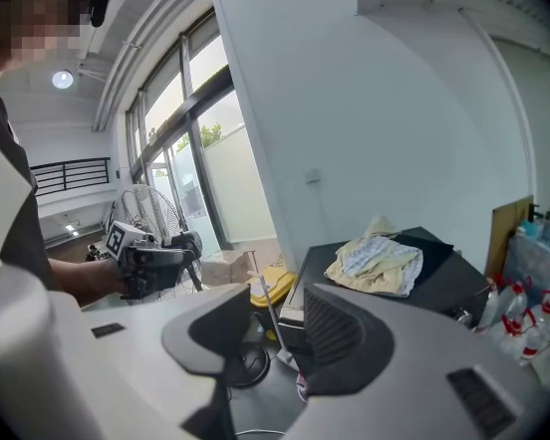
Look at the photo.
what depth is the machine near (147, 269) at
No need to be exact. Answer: Around 24 centimeters
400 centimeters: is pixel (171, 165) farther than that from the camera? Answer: No
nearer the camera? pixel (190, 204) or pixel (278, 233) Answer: Pixel (278, 233)
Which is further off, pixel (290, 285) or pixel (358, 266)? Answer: Pixel (290, 285)
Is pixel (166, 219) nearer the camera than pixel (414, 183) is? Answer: No
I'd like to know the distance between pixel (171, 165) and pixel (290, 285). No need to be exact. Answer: Around 249 centimeters
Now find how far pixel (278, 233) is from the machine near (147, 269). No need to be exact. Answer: Around 97 centimeters
